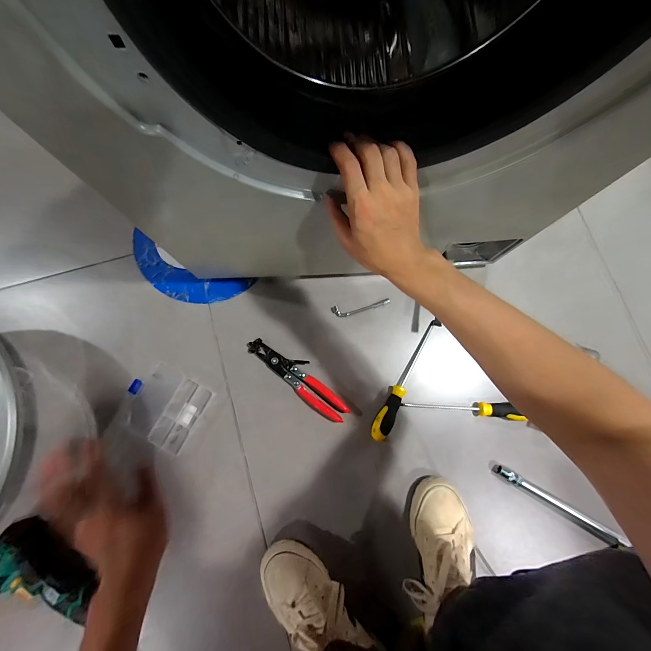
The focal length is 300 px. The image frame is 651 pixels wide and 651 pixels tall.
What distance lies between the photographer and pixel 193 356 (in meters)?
0.581

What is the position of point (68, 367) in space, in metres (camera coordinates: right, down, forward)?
(-0.484, 0.078, 0.570)

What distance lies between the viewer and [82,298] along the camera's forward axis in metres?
0.591

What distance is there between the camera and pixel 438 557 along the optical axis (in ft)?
1.520

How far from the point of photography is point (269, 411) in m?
0.563

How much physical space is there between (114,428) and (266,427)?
27.3 cm

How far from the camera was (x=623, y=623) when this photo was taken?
0.611ft

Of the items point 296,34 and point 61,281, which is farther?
point 61,281

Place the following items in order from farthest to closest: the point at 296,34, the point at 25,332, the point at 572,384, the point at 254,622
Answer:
the point at 25,332
the point at 254,622
the point at 296,34
the point at 572,384

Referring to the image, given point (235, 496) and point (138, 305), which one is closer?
point (235, 496)

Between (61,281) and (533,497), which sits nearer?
(533,497)

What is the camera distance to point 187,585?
50.8 cm

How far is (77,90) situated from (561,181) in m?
0.496

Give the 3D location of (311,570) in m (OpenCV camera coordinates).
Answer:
(-0.022, 0.389, 0.481)

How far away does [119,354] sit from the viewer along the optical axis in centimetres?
58.3

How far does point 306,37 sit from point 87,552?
0.677 m

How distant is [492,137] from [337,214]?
0.547ft

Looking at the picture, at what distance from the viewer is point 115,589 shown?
11.66 inches

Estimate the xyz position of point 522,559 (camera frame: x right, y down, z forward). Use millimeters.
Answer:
(330, 392, 508)

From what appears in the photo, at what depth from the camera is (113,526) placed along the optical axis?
12.05 inches

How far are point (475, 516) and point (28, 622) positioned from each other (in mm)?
892

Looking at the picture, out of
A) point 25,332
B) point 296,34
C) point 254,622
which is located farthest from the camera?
point 25,332

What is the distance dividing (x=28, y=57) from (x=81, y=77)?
2.6 centimetres
